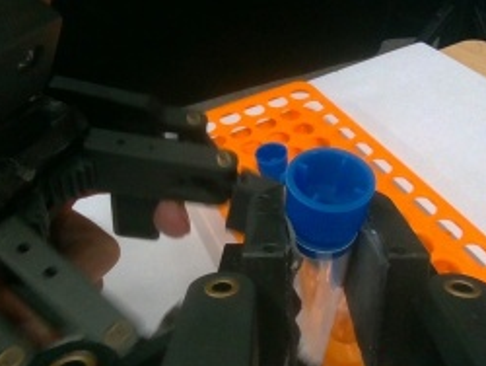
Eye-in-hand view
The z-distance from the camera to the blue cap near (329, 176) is 7 centimetres.
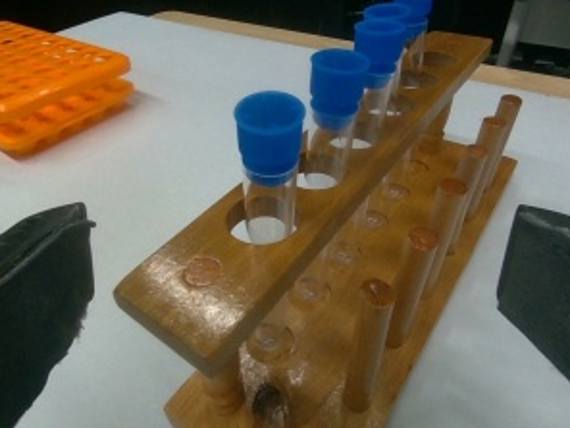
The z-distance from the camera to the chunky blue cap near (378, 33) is 13 centimetres.
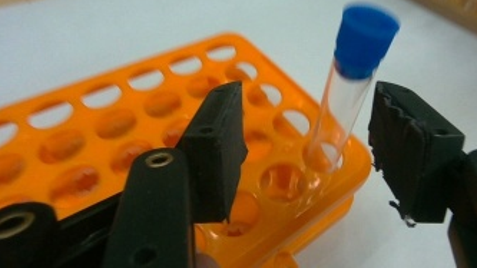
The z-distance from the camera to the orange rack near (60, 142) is 14 centimetres.
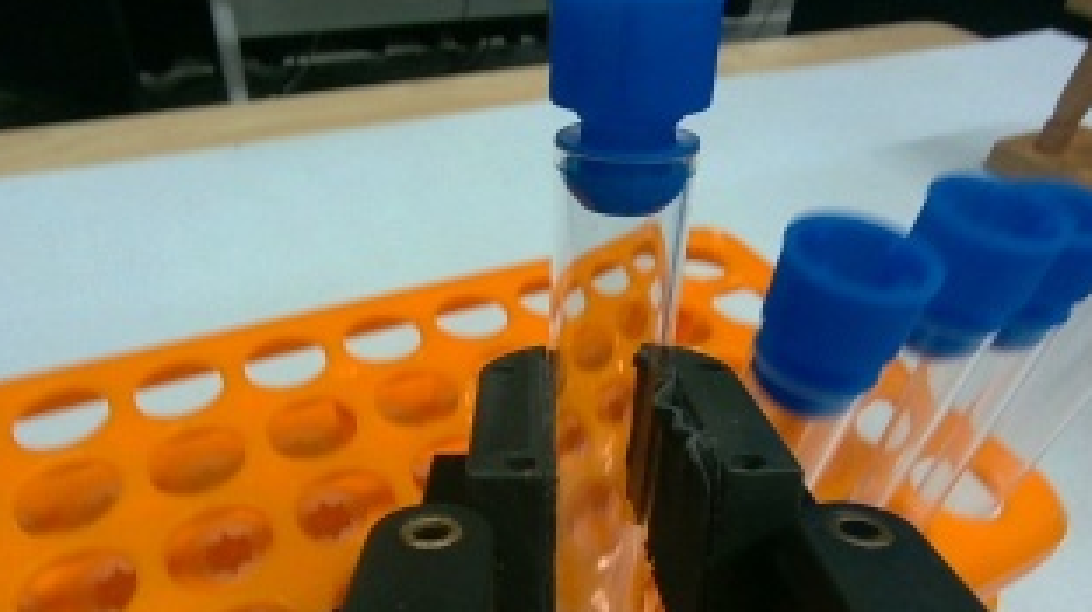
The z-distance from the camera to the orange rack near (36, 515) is 14 centimetres.
